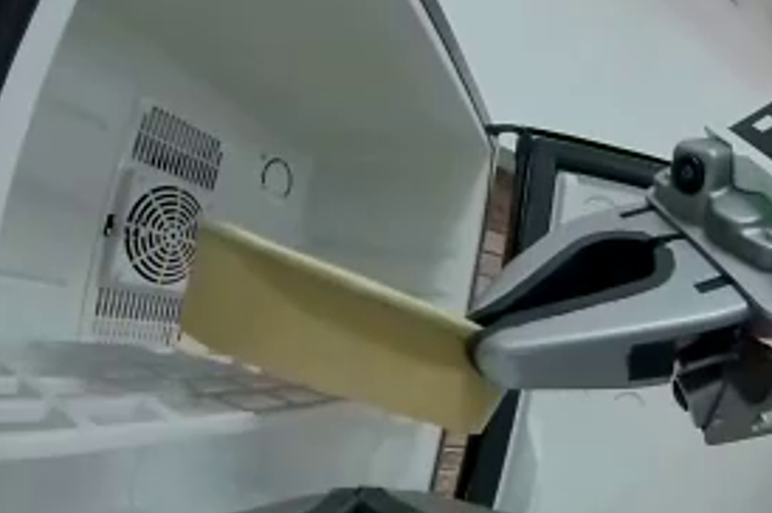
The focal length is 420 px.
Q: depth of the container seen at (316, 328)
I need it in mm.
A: about 161 millimetres
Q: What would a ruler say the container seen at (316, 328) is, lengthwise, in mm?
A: about 134 millimetres
